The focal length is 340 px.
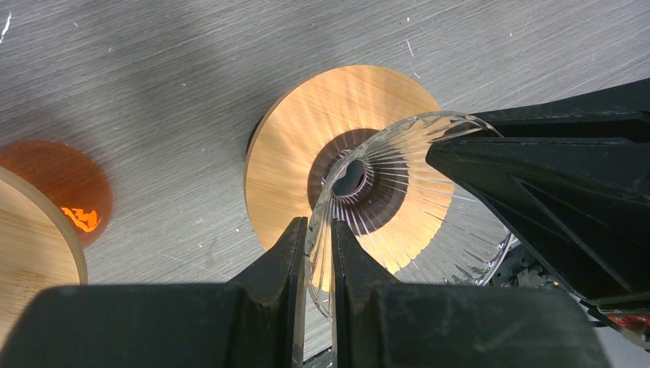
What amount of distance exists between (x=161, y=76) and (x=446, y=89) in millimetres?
265

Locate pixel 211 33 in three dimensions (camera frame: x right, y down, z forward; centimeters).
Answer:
(-8.9, -11.7, 26.7)

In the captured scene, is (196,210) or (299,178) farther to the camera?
(196,210)

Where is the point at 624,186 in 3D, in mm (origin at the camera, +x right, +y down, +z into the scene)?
(72, 1, 82)

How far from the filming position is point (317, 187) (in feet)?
0.591

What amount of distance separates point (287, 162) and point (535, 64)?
350mm

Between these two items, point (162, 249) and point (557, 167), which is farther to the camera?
point (162, 249)

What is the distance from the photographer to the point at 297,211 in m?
0.180

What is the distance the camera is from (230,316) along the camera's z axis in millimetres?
36

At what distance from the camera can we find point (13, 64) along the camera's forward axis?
0.756ft

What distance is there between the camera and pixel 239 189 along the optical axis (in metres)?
0.304

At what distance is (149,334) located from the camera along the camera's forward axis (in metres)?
0.031

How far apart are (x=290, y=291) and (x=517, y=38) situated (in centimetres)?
40.1

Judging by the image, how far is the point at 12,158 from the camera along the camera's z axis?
24.0 centimetres

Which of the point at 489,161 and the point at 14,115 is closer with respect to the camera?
the point at 489,161

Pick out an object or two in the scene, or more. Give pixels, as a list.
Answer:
- glass dripper (398, 193)

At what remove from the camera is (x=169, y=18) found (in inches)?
10.05

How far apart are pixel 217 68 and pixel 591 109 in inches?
9.79
